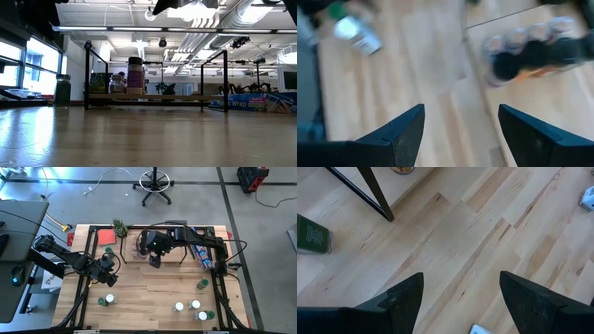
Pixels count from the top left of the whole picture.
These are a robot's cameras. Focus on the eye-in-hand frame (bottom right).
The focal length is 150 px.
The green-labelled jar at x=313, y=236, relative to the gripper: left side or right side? Left, I think.
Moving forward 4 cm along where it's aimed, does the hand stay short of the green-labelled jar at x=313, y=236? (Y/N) Y
